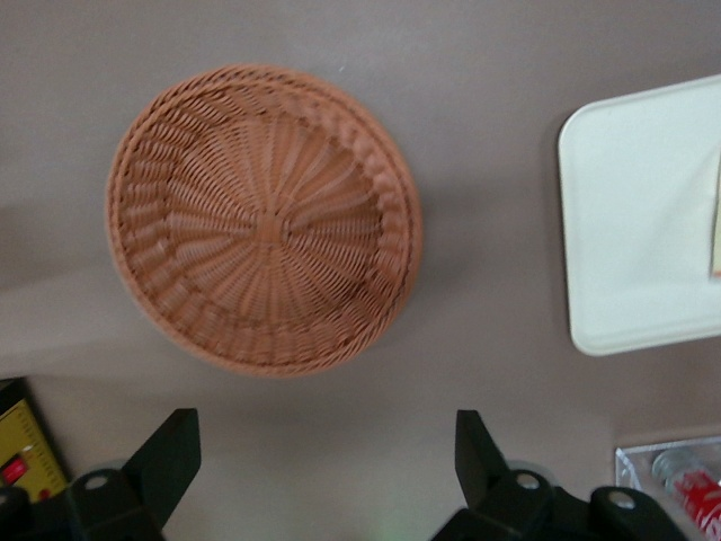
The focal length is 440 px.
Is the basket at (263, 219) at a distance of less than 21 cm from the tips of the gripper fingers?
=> no
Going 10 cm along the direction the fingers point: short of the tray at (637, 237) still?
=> yes
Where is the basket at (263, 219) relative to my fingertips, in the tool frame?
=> left 8.6 cm / up 6.3 cm / forward 28.6 cm
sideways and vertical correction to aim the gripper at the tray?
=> right 29.5 cm / up 4.5 cm
